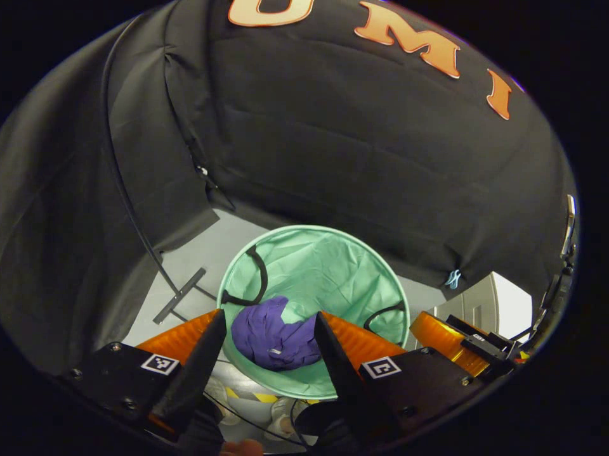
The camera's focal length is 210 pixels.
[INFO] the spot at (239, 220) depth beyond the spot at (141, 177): 33.5 cm
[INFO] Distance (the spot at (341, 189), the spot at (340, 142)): 19.4 cm
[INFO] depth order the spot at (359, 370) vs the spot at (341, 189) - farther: The spot at (341, 189)
